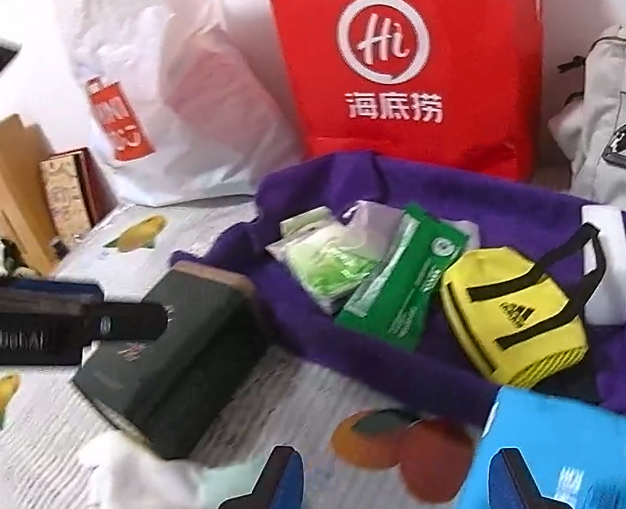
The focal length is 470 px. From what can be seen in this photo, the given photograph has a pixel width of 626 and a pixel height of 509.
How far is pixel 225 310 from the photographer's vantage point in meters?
0.29

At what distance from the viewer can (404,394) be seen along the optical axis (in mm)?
267

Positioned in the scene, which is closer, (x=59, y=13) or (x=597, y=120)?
(x=597, y=120)

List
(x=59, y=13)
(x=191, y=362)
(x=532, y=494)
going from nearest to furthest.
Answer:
(x=532, y=494)
(x=191, y=362)
(x=59, y=13)

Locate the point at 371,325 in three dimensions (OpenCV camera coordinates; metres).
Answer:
(0.038, 0.046, 0.303)

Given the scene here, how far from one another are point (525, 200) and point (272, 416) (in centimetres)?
26.7

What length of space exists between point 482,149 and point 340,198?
14.1cm

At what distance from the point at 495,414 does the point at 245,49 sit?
1.765 feet

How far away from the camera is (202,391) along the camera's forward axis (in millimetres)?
279

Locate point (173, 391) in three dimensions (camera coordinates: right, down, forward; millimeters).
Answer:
(-84, 76, 259)

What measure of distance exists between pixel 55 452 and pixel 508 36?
18.70 inches

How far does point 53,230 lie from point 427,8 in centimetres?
92.8

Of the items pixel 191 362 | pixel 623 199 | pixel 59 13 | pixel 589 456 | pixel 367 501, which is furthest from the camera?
pixel 59 13

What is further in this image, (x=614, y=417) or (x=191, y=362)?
(x=191, y=362)

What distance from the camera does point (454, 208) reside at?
0.41m

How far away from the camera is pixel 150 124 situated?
0.45 meters

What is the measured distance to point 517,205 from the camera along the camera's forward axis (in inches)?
14.73

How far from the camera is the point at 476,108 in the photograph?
370mm

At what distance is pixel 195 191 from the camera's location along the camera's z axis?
1.672 feet

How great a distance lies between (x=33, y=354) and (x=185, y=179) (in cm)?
39.0

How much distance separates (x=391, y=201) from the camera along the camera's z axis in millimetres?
444

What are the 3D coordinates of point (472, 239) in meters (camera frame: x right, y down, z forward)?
(0.125, -0.014, 0.358)

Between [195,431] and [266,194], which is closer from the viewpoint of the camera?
[195,431]
